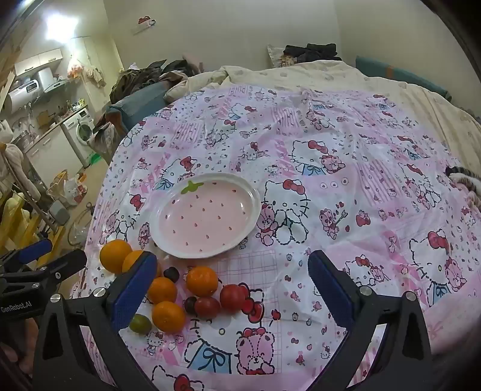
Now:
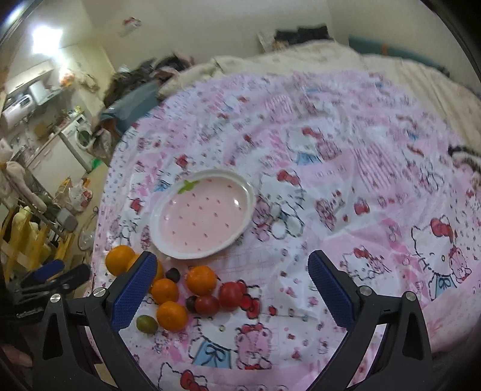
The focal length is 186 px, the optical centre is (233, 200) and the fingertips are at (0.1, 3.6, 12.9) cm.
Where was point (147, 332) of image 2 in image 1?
[140, 332]
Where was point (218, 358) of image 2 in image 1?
[217, 363]
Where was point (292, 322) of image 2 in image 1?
[295, 326]
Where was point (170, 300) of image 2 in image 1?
[167, 300]
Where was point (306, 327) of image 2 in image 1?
[309, 332]
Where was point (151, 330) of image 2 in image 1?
[144, 330]
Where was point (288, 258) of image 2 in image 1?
[292, 263]
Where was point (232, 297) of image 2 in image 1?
[233, 300]
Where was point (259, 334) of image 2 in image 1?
[261, 338]
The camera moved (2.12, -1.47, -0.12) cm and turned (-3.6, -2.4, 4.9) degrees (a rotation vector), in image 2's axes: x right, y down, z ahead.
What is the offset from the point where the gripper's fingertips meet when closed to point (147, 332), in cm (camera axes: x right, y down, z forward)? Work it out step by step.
In image 1: (140, 332)
Lens distortion: too large to triangulate
Depth by eye ≈ 19.4 cm
Right of the camera ≈ -12.2 cm
Down from the camera ≈ 18.9 cm
Offset = (right, down, depth) − fingertips = (-12.2, 18.9, 19.4) − (0.1, 3.6, 12.9) = (-12.3, 15.3, 6.5) cm
Would closing now pinch that exact spot? no
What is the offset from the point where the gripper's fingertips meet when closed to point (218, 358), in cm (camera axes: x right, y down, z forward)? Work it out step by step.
In image 1: (217, 363)
Lens distortion: too large to triangulate
Depth by eye ≈ 16.1 cm
Right of the camera ≈ -1.8 cm
Down from the camera ≈ 18.9 cm
Offset = (right, down, depth) − fingertips = (-1.8, 18.9, 16.1) − (0.1, 3.6, 12.9) = (-1.9, 15.3, 3.2) cm
Would closing now pinch that exact spot? no
